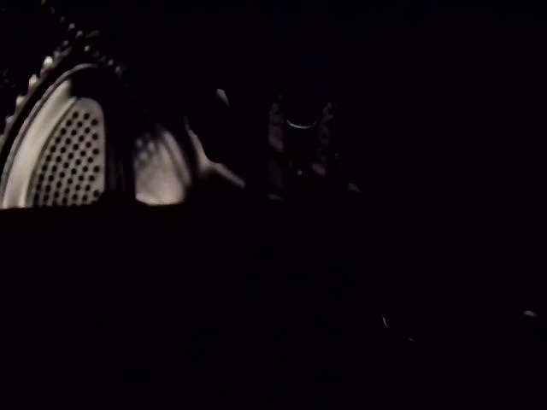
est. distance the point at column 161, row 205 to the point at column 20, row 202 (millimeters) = 253
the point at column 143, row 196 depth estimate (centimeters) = 16
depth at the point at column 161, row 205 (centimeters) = 8
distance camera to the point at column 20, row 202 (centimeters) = 24
